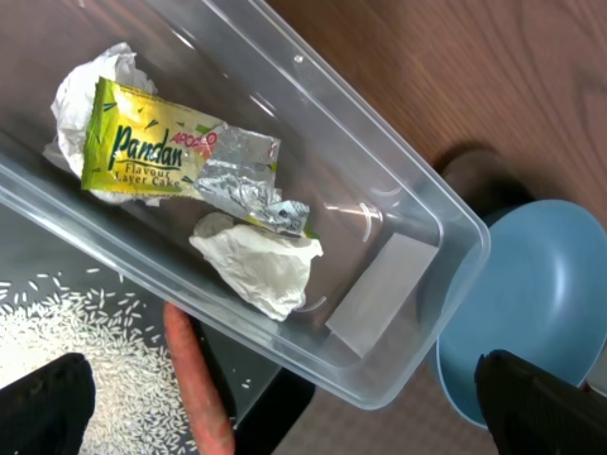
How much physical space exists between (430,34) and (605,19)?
7.89 inches

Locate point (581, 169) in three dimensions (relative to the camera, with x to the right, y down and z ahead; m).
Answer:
(0.277, -0.057, 0.421)

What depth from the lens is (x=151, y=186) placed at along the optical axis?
0.747 feet

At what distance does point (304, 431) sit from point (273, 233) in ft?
0.62

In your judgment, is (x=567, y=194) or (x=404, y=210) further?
(x=567, y=194)

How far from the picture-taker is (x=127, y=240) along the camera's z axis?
24.8cm

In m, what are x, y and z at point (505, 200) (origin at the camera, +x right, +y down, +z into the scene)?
(0.185, -0.025, 0.387)

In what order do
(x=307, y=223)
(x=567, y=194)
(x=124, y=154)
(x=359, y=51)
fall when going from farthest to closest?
1. (x=567, y=194)
2. (x=359, y=51)
3. (x=307, y=223)
4. (x=124, y=154)

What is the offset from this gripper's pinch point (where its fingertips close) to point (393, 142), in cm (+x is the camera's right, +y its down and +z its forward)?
(5.4, -7.9, 12.6)

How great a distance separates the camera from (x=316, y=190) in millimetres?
312

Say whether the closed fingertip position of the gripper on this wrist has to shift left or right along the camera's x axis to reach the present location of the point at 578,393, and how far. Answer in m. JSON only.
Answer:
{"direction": "right", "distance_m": 0.053}

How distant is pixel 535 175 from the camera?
15.71 inches

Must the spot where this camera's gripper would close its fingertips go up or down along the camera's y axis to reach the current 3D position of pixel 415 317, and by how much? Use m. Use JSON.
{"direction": "down", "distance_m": 0.024}

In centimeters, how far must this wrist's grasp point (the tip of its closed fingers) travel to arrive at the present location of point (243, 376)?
23.5

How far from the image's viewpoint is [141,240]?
0.849ft

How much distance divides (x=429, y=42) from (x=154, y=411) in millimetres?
350

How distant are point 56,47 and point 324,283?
0.24 metres

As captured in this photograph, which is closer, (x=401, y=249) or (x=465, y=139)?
(x=401, y=249)

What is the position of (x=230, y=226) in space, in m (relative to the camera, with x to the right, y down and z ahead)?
(-0.045, 0.000, 0.253)

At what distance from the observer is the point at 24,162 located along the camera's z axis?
231 mm

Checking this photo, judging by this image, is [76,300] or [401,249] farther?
[401,249]

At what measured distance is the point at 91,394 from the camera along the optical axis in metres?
0.10

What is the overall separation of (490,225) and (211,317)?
0.757ft

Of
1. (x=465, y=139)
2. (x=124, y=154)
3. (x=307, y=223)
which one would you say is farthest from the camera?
(x=465, y=139)

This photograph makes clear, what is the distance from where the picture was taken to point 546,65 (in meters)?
0.38

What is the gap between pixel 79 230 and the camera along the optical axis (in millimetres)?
185

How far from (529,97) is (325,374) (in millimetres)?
314
